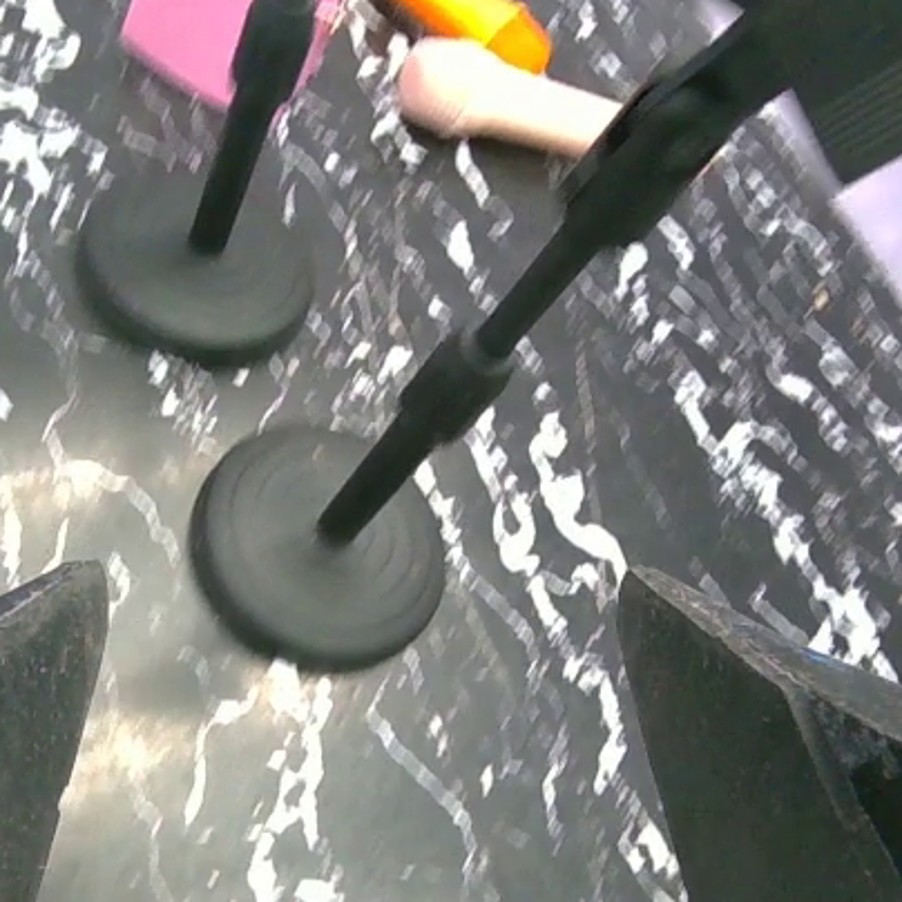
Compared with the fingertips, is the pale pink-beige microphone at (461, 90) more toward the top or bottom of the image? Top.
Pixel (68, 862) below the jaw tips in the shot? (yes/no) Yes.
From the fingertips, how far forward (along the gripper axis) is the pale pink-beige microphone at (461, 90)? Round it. Approx. 16 inches.
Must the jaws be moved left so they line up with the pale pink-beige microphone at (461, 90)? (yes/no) No.
